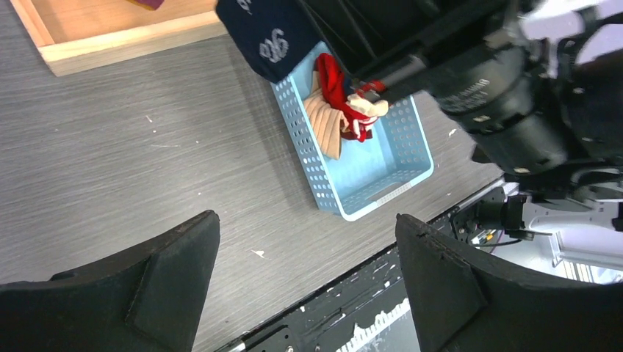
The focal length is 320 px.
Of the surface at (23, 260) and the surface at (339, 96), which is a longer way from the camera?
the surface at (339, 96)
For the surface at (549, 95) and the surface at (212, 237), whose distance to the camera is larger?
the surface at (549, 95)
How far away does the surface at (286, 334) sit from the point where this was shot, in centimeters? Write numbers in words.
forty-nine centimetres
